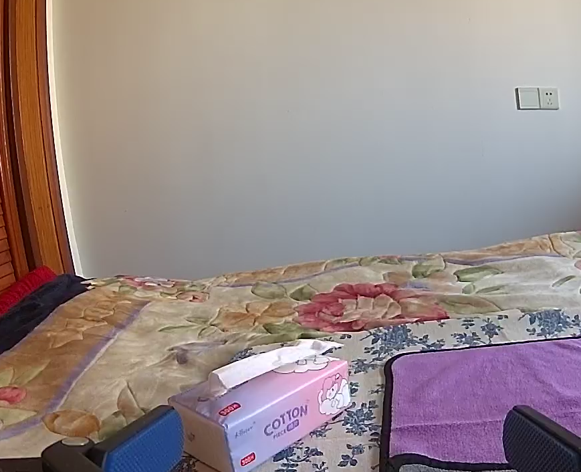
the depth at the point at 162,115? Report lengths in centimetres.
190.7 centimetres

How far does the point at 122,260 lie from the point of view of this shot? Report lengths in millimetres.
2039 millimetres

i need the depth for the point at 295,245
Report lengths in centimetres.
192.7 centimetres

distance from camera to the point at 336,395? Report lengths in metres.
0.465 metres

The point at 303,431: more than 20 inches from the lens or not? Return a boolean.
False

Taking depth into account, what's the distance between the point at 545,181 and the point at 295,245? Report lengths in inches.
39.8 inches

